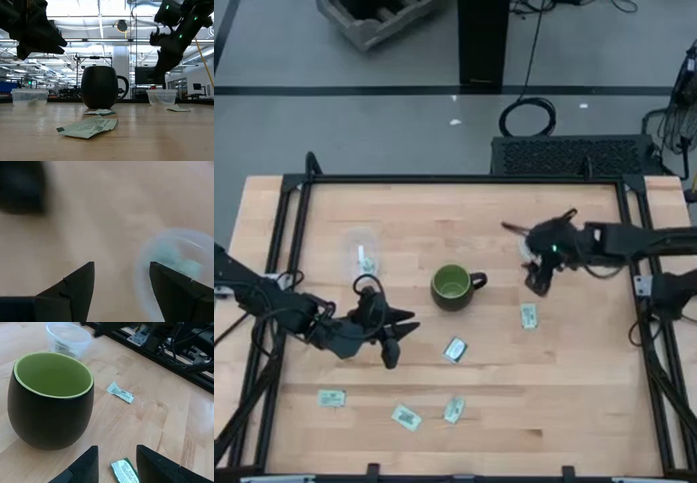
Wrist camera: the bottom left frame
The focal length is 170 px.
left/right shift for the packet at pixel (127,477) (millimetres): 28 to the right
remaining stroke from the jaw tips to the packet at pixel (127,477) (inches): 4.3
